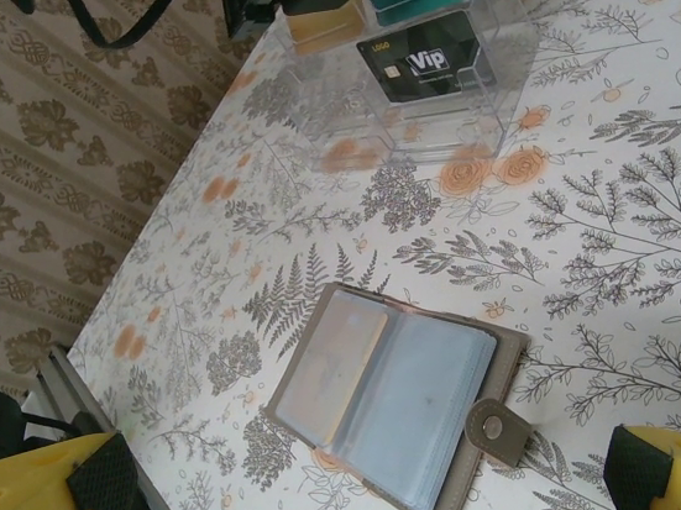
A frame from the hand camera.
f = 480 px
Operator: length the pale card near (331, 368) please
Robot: I'd guess 3.6 in.
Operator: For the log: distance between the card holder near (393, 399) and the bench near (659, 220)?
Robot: I'd say 6.4 in.
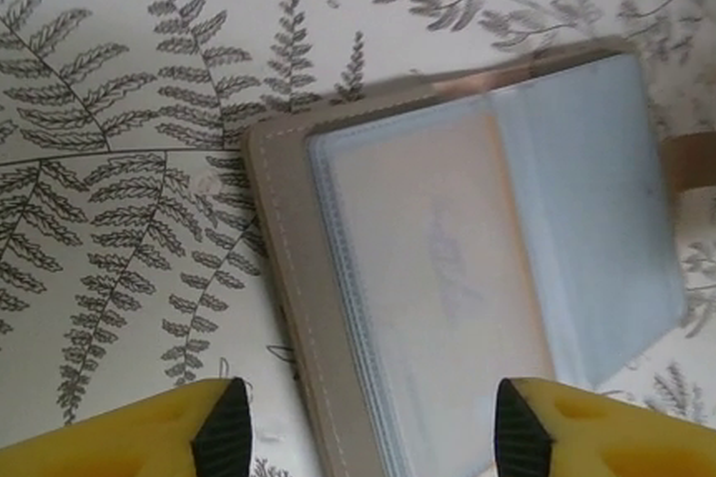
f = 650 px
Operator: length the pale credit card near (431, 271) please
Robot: I'd guess 3.7 in.
